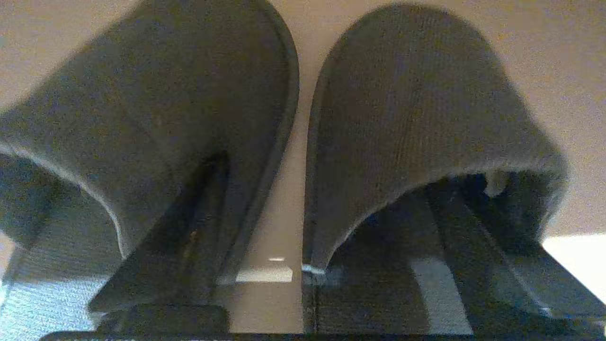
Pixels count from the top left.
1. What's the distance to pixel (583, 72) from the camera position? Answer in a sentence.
The z-distance from the camera to pixel (583, 72) is 0.176m.
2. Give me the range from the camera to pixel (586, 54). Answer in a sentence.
From the look of it, pixel (586, 54) is 0.179m from the camera.
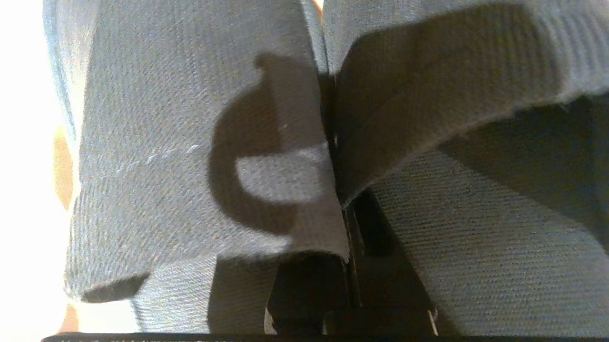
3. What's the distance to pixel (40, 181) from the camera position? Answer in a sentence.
The z-distance from the camera to pixel (40, 181) is 0.287m.
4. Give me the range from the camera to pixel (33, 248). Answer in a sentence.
From the look of it, pixel (33, 248) is 0.291m from the camera.
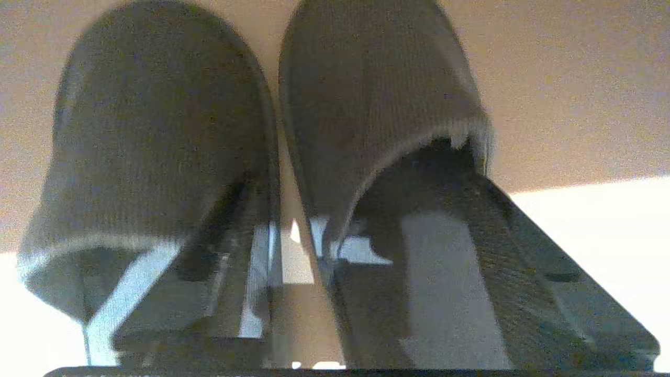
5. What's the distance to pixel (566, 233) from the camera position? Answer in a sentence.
The z-distance from the camera to pixel (566, 233) is 0.192m.
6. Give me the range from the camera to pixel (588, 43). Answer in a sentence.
From the look of it, pixel (588, 43) is 0.191m from the camera.
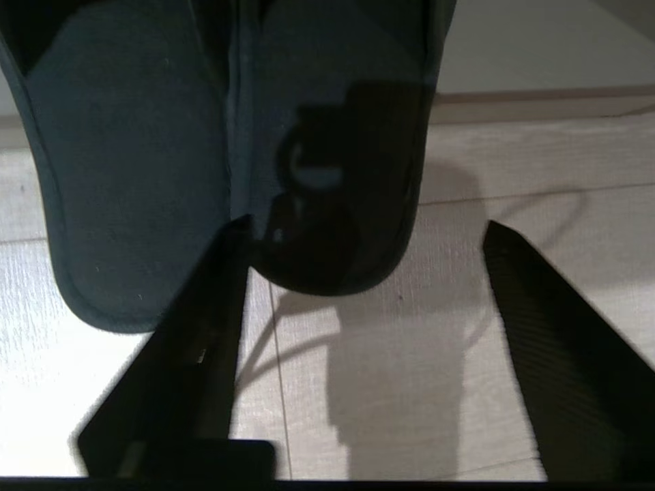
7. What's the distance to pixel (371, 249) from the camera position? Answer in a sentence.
The z-distance from the camera to pixel (371, 249) is 0.190m.
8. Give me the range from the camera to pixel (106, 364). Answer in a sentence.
From the look of it, pixel (106, 364) is 0.263m from the camera.
